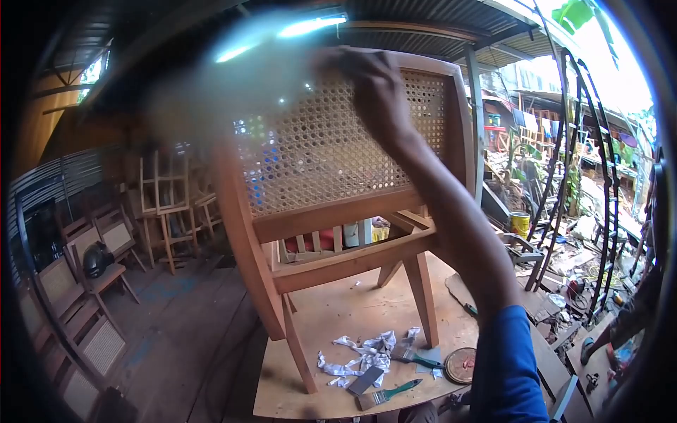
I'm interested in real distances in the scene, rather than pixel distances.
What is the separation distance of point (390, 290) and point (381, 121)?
36.08 inches

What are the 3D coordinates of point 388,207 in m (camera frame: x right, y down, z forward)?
(0.107, -0.019, 0.465)

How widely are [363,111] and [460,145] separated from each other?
243mm

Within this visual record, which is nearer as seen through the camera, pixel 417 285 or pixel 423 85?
pixel 423 85

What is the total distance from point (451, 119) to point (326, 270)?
416mm

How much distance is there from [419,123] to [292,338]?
61.2 cm

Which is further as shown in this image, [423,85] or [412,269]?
[412,269]

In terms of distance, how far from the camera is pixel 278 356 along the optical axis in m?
0.660

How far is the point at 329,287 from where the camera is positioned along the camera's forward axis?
42.25 inches

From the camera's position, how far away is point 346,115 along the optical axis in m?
0.329

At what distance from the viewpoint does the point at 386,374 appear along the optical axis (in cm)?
55.9

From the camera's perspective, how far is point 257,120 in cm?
28.9

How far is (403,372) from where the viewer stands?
1.813ft

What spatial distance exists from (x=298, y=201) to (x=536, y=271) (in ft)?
6.429

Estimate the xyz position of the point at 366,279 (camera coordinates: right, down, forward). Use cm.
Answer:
(14.1, 33.1, 110.2)

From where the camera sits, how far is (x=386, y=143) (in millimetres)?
268

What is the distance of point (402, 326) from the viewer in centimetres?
75.1

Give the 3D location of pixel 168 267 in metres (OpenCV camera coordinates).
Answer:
(-2.033, 0.609, 1.920)

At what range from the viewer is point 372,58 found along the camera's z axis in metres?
0.225

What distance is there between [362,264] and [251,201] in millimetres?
272
